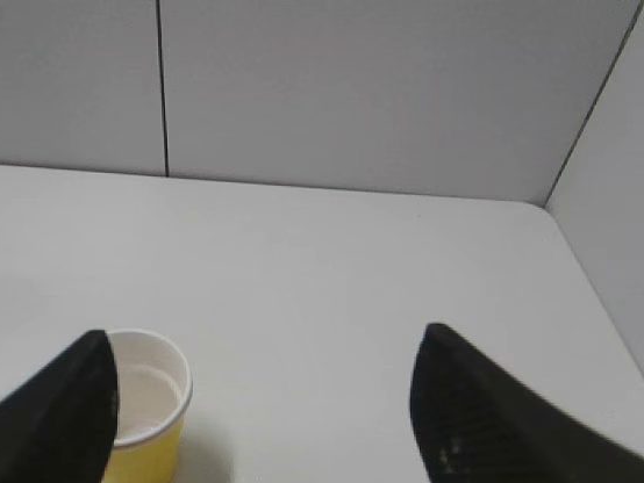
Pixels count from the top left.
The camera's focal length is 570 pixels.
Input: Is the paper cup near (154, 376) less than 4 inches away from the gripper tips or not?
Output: nope
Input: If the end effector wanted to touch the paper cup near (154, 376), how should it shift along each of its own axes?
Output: left: 2.4 inches, down: 4.7 inches, forward: 6.5 inches
